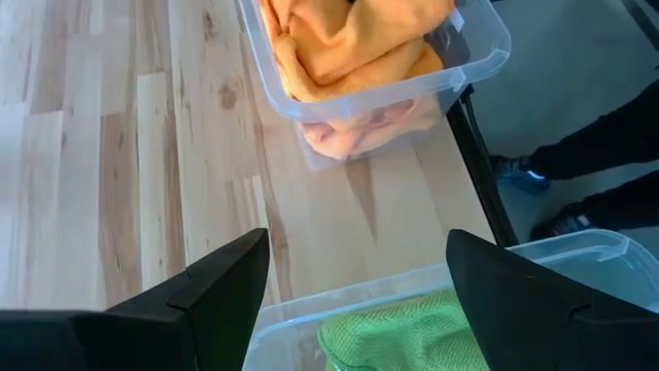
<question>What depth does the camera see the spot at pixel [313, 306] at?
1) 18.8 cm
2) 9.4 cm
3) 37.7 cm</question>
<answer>1)</answer>
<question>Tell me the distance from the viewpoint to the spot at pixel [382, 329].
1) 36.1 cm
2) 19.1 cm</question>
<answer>2)</answer>
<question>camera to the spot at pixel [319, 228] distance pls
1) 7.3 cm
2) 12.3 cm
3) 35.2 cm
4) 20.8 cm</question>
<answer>3)</answer>
